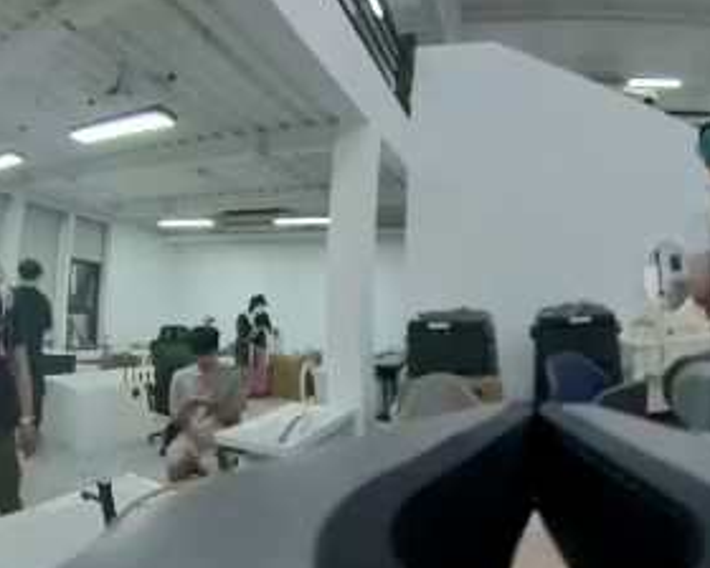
Question: Tell me which of point (229,107) and point (244,358) is more distant from the lens.
Options: point (229,107) | point (244,358)
Answer: point (244,358)

Question: Compute the depth of point (267,128) in camera coordinates.
Options: 3.42 metres | 6.87 metres
Answer: 3.42 metres

Question: From the camera, how far is point (343,315)?
Options: 2.56 metres | 3.77 metres
Answer: 2.56 metres

Question: Depth to point (472,171), please.
Options: 3.18 metres | 5.43 metres | 1.87 metres | 1.09 metres
Answer: 3.18 metres

Question: what is distance between point (343,315) and point (244,358)
Options: 6.16 metres | 4.33 metres
Answer: 4.33 metres

Question: What's the z-distance of point (409,168) from the camera?
Options: 6.02 metres | 3.43 metres | 10.56 metres
Answer: 3.43 metres

Question: From this vantage point, how far off is point (465,209)?
Options: 1.74 metres | 5.86 metres | 3.19 metres
Answer: 3.19 metres

